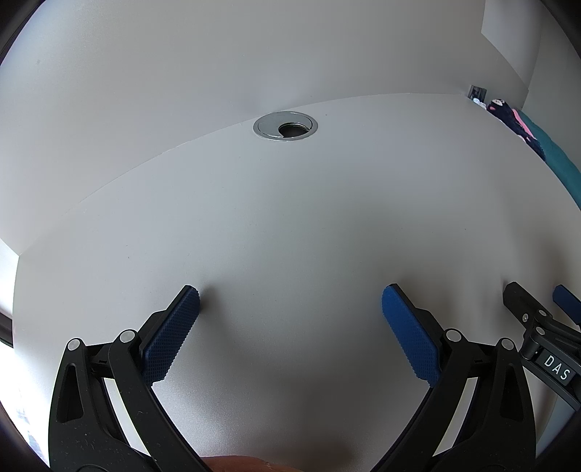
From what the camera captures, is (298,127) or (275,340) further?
(298,127)

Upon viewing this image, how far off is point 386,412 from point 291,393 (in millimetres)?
48

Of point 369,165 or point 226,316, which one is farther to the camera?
point 369,165

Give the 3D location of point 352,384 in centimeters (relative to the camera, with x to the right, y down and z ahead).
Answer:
(2.8, 7.2, 8.5)

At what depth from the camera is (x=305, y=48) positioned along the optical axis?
0.179m

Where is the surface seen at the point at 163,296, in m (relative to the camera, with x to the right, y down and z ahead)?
(-0.074, 0.038, 0.111)

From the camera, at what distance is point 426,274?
11.5 cm

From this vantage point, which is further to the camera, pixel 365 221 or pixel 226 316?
pixel 365 221

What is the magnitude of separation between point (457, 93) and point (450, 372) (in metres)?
0.642

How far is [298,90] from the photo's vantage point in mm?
219

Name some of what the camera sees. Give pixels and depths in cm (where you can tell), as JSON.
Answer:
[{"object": "white desk", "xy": [291, 225], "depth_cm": 13.8}, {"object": "silver cable grommet", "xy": [285, 126]}]

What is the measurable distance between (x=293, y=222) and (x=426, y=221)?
0.305ft

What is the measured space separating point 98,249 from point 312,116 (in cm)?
24.0

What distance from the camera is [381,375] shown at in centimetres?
8.7

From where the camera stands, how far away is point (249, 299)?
0.366 feet

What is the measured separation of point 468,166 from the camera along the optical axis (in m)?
0.181

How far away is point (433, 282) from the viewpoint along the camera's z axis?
0.112m

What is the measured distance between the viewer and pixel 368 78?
244mm
